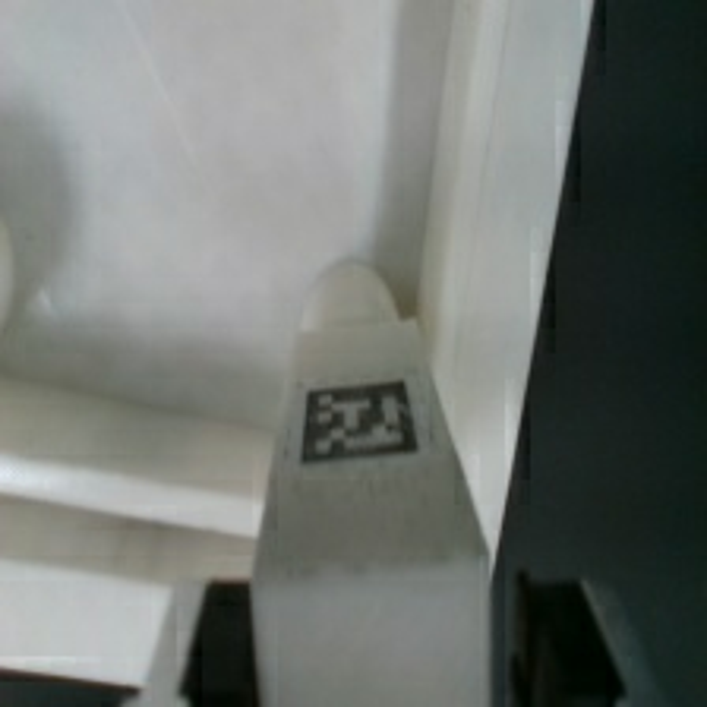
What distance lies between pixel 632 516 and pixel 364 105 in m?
0.131

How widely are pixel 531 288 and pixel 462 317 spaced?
0.019 m

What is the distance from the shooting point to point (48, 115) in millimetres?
135

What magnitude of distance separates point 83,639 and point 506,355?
12.4cm

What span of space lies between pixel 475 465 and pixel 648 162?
3.16 inches

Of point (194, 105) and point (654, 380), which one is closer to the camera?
point (194, 105)

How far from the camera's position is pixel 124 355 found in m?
0.150

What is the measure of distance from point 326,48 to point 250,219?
0.035m

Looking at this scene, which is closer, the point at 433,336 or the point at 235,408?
the point at 433,336

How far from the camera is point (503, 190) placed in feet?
0.413

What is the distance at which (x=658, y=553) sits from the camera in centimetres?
19.0

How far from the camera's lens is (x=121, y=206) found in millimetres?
142

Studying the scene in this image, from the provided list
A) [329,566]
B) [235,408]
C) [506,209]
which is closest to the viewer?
[329,566]

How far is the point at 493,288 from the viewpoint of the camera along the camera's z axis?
0.131 metres

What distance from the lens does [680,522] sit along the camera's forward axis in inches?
7.39

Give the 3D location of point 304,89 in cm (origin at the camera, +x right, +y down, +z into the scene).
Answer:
(-1.5, -4.1, 14.1)

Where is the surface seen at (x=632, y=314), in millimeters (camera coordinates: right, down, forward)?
(92, -6, 168)

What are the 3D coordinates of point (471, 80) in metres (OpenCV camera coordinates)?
(0.027, -0.036, 0.119)

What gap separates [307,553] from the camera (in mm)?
62

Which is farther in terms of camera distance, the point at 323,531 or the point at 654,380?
the point at 654,380

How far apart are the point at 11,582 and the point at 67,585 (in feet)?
0.047

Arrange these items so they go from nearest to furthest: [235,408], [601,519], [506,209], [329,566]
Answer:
[329,566] → [506,209] → [235,408] → [601,519]

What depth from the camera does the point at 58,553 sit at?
134mm
